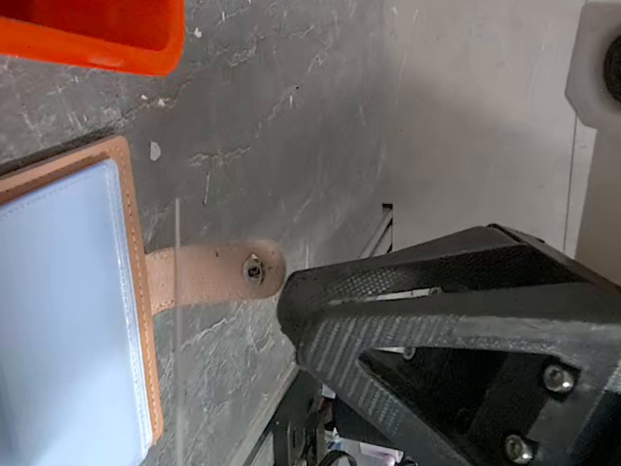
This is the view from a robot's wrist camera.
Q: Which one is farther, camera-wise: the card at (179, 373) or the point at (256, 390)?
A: point at (256, 390)
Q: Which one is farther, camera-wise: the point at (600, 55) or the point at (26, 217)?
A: point at (600, 55)
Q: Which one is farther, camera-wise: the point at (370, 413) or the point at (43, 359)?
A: point at (370, 413)
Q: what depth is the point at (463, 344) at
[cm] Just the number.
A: 16.2
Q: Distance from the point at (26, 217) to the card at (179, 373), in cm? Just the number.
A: 11.7
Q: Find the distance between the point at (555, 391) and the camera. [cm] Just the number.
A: 16.9
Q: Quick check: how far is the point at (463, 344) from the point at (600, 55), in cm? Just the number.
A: 8.1
